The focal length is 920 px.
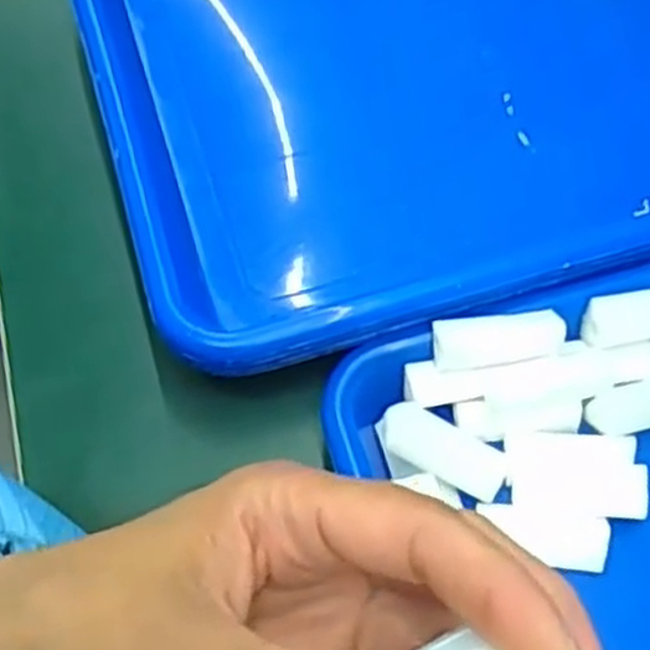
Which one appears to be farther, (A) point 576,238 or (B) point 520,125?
(B) point 520,125

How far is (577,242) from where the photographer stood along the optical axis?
33.6cm

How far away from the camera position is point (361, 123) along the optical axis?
1.334 ft

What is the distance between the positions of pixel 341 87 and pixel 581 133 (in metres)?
0.108

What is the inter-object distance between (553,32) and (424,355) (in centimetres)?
18.1

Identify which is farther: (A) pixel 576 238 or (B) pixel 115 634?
(A) pixel 576 238

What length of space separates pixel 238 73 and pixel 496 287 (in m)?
0.160

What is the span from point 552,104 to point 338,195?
0.350ft

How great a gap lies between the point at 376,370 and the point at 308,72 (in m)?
0.159

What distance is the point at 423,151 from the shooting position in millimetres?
394

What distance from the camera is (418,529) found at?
18.7 centimetres

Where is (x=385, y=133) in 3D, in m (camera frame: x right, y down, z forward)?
(0.027, -0.083, 0.401)

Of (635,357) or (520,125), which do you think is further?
(520,125)

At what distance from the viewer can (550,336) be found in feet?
1.083

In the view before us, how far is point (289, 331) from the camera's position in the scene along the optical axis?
323 mm

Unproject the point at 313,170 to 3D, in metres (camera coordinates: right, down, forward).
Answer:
(-0.004, -0.065, 0.393)

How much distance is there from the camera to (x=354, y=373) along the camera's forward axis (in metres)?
0.337

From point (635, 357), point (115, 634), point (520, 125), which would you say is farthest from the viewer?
point (520, 125)

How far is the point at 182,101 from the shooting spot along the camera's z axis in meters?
0.406

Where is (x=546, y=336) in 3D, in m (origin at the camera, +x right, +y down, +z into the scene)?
(0.081, 0.004, 0.330)

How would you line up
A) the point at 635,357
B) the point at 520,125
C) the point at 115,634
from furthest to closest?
the point at 520,125, the point at 635,357, the point at 115,634

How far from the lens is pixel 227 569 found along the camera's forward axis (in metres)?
0.201

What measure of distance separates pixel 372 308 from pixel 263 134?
10.8 centimetres
